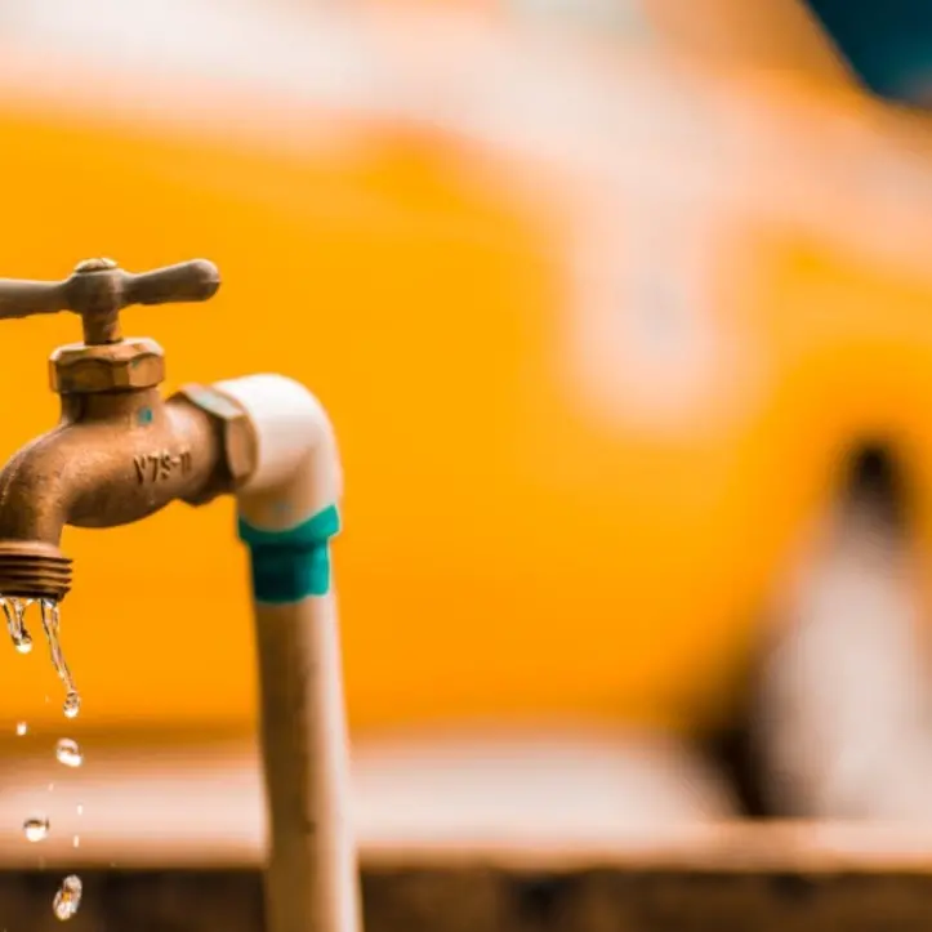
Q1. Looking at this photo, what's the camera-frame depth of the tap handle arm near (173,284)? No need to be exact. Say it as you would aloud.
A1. fifty-four centimetres

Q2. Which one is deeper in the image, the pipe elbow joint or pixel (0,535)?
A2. the pipe elbow joint

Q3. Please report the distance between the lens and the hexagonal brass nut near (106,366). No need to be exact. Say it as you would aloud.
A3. fifty-five centimetres

